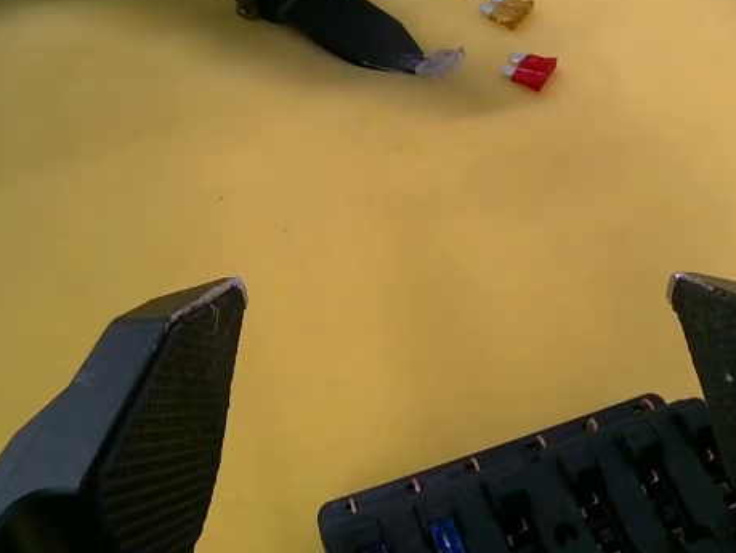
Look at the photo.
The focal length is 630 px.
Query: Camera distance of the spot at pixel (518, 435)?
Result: around 17.7 cm
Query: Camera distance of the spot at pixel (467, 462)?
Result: around 15.2 cm
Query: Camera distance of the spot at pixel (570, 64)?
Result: around 26.7 cm
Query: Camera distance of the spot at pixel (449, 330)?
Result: around 19.3 cm
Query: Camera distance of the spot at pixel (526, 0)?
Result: around 28.5 cm
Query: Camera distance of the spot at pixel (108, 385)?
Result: around 6.8 cm
